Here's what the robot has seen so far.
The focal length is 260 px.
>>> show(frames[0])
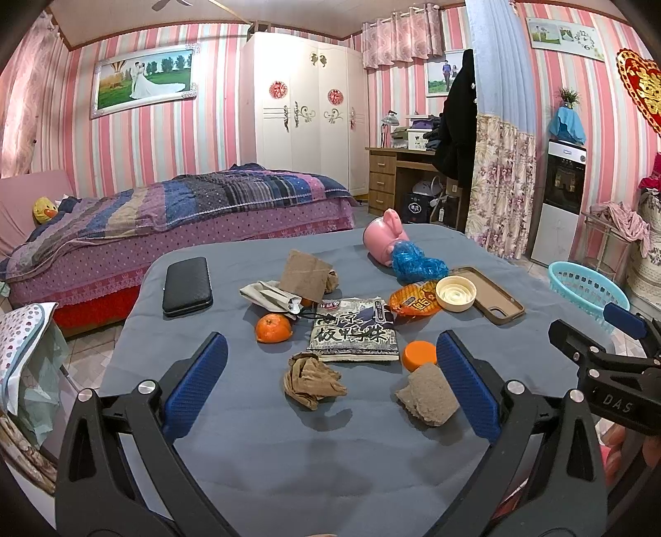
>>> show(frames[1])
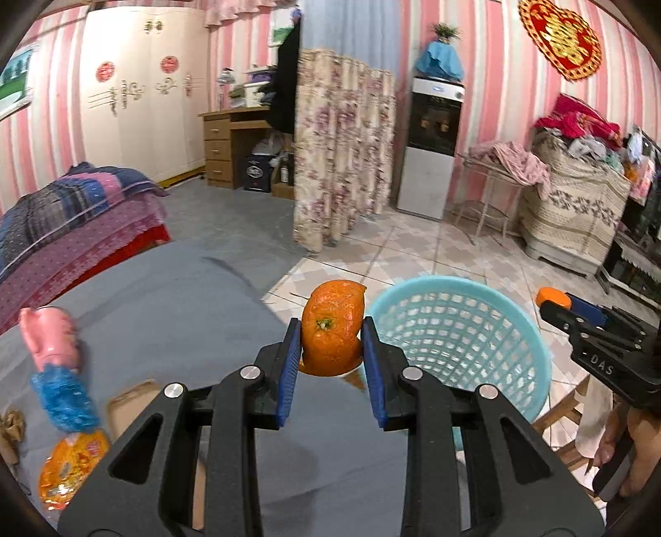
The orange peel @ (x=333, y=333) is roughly 1.0 inches across.
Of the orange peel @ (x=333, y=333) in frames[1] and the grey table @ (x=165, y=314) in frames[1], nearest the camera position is the orange peel.
